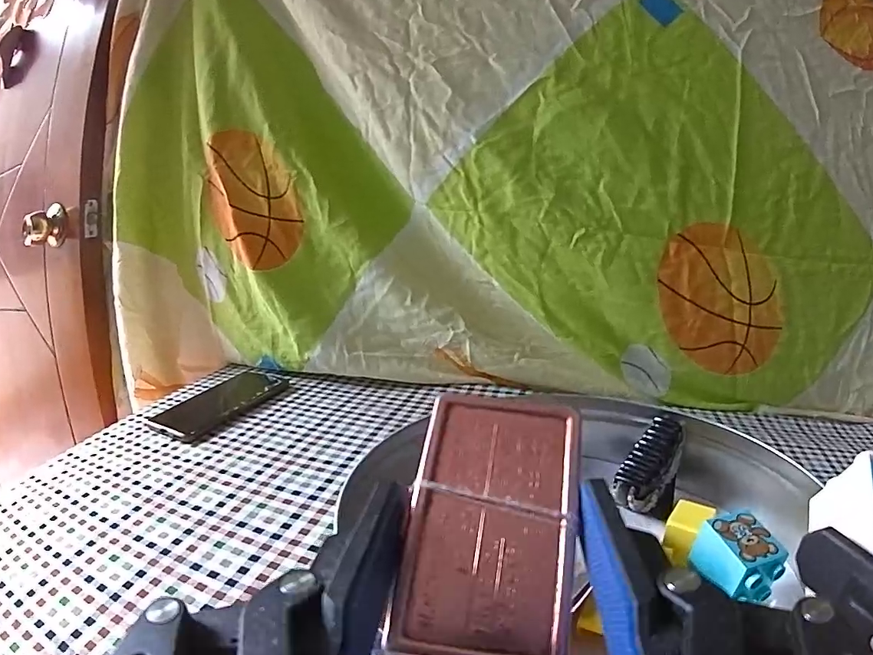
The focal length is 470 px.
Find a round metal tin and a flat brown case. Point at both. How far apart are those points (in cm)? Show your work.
Round metal tin: at (757, 454), depth ~ 27.5 cm
Flat brown case: at (493, 539), depth ~ 10.9 cm
Gap in the image plane ~ 17.9 cm
Depth gap = 27.5 - 10.9 = 16.6 cm
Total distance = sqrt(gap in the image plane**2 + depth gap**2) = sqrt(17.9**2 + 16.6**2) = 24.4 cm
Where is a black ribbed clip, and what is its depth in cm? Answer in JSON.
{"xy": [649, 462], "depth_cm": 28.8}
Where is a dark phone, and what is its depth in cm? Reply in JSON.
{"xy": [221, 404], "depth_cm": 42.2}
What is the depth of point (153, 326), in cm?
50.6
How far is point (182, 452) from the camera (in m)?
0.336
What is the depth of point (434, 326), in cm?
50.4
